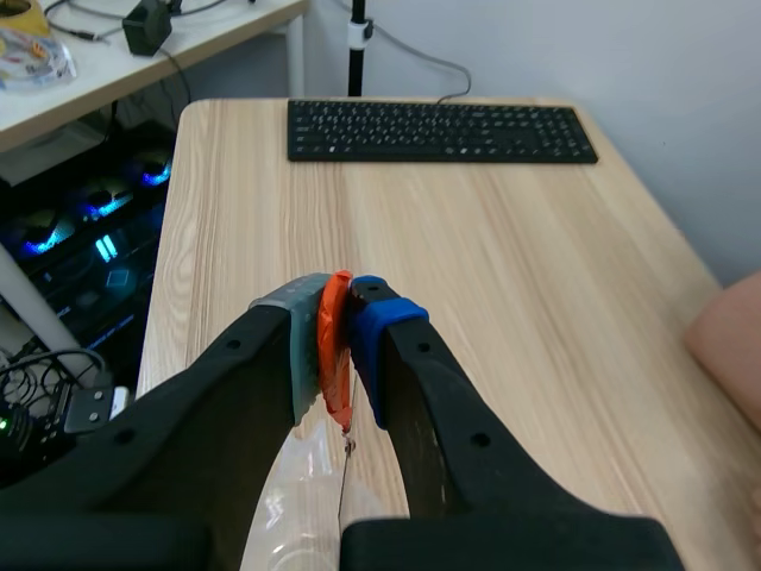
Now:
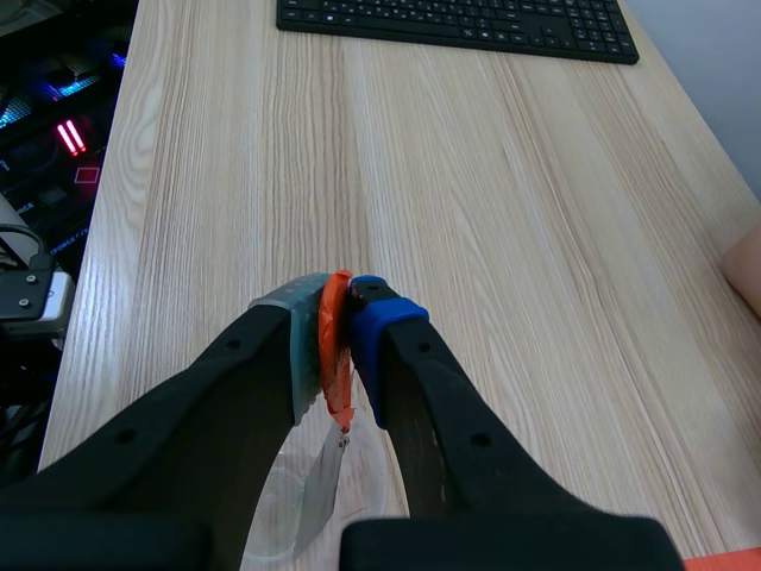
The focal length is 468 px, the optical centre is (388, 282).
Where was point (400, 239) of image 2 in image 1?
hidden
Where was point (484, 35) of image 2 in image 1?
[463, 150]
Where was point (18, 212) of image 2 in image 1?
[58, 316]
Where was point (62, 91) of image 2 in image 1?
[101, 210]
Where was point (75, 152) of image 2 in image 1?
[108, 259]
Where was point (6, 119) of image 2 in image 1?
[53, 240]
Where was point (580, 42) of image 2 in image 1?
[547, 149]
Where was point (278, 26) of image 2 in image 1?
[289, 159]
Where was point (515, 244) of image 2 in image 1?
[500, 335]
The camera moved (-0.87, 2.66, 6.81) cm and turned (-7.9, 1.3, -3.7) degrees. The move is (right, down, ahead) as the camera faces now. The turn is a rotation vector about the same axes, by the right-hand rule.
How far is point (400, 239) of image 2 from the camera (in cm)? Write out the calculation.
In image 1: hidden, so can't triangulate
Depth ≈ 36.4 cm
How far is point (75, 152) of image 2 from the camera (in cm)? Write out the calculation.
In image 1: (108, 259)
Lens distortion: small
With the camera's turn undone = (108, 259) rotated by (7.9, -1.3, 3.7) degrees = (92, 174)
Shift in y = 174 - 152 = 22 px
Pixels from centre = 174 - 282 = -108 px
Depth = (focal length · move down - pixels from centre · move ahead) / shift = (468 · 2.66 - (-108) · 6.81) / 22 = (1244.88 - (-735.48)) / 22 = 1980.36 / 22 = 90.0 cm
